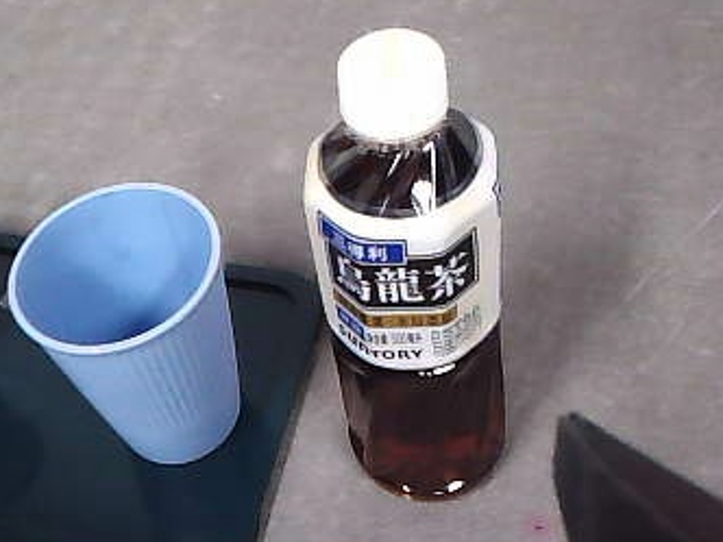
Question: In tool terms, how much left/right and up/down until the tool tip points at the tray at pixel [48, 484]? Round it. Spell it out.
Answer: left nine centimetres and down nineteen centimetres

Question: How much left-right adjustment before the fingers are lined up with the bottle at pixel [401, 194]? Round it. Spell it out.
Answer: right four centimetres

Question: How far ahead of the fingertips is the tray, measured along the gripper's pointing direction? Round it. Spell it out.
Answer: twenty-five centimetres

